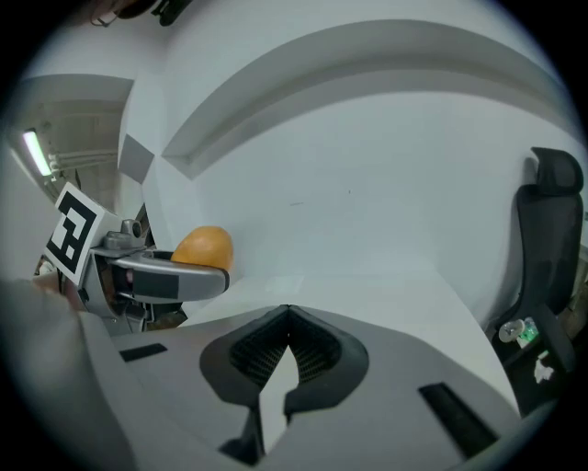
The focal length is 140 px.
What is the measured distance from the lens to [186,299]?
0.09 m

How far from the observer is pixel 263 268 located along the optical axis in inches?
23.28

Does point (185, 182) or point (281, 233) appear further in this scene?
point (185, 182)

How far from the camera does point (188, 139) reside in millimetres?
479

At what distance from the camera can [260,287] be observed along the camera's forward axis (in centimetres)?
52.3

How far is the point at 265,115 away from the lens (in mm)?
405

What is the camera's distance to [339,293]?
389mm

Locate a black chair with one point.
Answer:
(551, 240)

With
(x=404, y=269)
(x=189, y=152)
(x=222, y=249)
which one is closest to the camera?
(x=222, y=249)

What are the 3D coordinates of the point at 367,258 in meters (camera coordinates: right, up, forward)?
(0.240, -0.074, 0.414)

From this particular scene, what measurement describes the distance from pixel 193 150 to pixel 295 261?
778mm

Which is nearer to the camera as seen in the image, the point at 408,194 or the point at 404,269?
the point at 408,194

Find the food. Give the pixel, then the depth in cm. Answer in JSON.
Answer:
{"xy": [203, 248], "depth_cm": 11.1}

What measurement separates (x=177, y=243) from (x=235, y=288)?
37.0 centimetres

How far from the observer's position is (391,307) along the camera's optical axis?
28.0cm

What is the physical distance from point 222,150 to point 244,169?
6.51 inches

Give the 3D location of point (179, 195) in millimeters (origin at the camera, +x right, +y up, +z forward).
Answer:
(-586, 203, 583)

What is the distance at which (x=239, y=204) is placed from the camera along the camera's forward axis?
0.55 metres

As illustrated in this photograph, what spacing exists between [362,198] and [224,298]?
0.60 metres
